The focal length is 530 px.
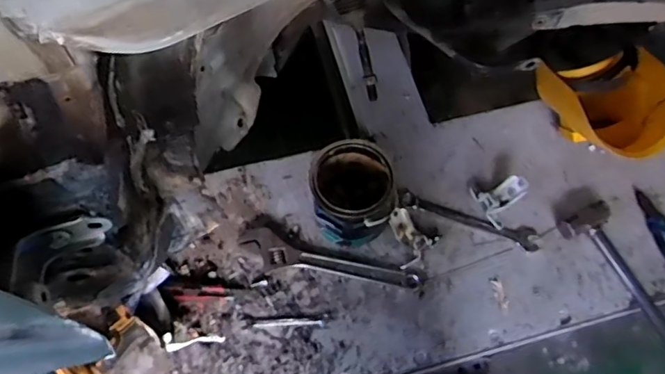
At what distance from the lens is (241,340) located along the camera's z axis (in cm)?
100.9

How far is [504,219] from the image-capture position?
1.100m

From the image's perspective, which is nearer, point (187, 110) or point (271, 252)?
point (187, 110)

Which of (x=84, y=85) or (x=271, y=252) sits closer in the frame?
(x=84, y=85)

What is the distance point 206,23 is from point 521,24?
2.711 ft

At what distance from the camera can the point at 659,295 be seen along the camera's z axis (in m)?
1.046

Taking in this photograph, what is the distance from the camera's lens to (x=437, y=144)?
1188 mm

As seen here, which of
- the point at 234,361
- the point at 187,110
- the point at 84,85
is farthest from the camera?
the point at 234,361

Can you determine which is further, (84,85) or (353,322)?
(353,322)

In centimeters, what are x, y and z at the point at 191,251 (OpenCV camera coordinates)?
(-28.3, 13.1, 108.7)

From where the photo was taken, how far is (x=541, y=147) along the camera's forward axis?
3.963 ft

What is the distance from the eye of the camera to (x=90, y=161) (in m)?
0.393

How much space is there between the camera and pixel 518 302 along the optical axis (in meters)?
1.039

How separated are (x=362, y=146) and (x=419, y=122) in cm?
24.7

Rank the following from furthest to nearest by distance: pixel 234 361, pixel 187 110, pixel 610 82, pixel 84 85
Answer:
1. pixel 610 82
2. pixel 234 361
3. pixel 187 110
4. pixel 84 85

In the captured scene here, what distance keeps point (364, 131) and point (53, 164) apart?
3.018 feet

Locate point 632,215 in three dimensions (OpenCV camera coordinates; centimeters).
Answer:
(63.0, 6.1, 109.7)

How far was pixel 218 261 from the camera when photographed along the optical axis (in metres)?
1.080

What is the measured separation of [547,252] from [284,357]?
566mm

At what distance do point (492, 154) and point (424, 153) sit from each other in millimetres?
145

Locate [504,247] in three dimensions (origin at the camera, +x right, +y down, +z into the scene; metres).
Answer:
(0.348, 0.121, 1.065)

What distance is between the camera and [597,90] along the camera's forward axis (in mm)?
1131

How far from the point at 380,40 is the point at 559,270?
0.619 metres
